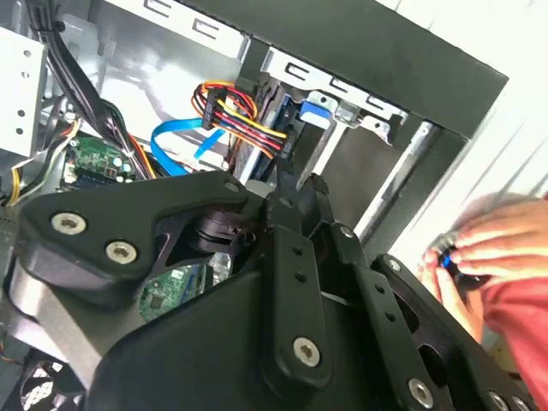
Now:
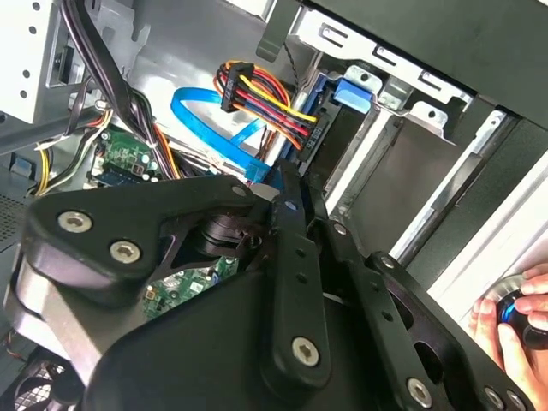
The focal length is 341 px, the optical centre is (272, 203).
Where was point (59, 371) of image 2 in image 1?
[56, 369]
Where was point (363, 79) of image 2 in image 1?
[322, 101]
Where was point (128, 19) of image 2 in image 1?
[92, 35]
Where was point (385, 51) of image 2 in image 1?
[339, 82]
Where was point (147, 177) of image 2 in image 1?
[121, 179]
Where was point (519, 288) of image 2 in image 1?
[454, 243]
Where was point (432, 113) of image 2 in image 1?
[378, 124]
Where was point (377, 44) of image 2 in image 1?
[332, 77]
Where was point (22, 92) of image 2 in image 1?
[18, 129]
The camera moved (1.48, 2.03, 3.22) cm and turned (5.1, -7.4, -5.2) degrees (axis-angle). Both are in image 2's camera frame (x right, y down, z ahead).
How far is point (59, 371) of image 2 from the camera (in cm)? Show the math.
In image 1: (56, 369)
Lens distortion: small
With the camera's turn undone = (56, 369) rotated by (-5.1, 7.4, 5.2) degrees = (91, 376)
Parallax in x = 91 - 59 = 32 px
Pixels from centre = 91 - 272 = -181 px
Depth = (focal length · move right - pixels from centre · move ahead) / parallax = (341 · 1.48 - (-181) · 3.22) / 32 = (504.68 - (-582.82)) / 32 = 1087.5 / 32 = 34.0 cm
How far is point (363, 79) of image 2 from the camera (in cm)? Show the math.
In image 1: (322, 101)
Lens distortion: small
With the camera's turn undone = (322, 101) rotated by (-5.1, 7.4, 5.2) degrees = (374, 138)
Parallax in y = 138 - 79 = 59 px
Pixels from centre = 138 - 203 = -65 px
Depth = (focal length · move down - pixels from centre · move ahead) / parallax = (341 · 2.03 - (-65) · 3.22) / 59 = (692.23 - (-209.3)) / 59 = 901.53 / 59 = 15.3 cm
